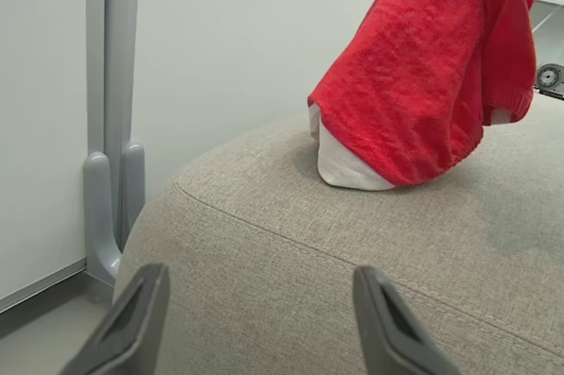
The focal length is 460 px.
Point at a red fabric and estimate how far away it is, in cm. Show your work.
Position in the image: (432, 65)
Edge pixels: (374, 4), (523, 115)
Span in the image = √((523 − 374)² + (115 − 4)²) = 186 px
True span ≈ 13.3 cm
Depth = focal length × true span ÷ span in the image = 460 × 13.3 ÷ 186 = 32.9 cm
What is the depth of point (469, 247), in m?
0.29
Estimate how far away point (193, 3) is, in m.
0.65
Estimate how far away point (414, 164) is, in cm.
32.0
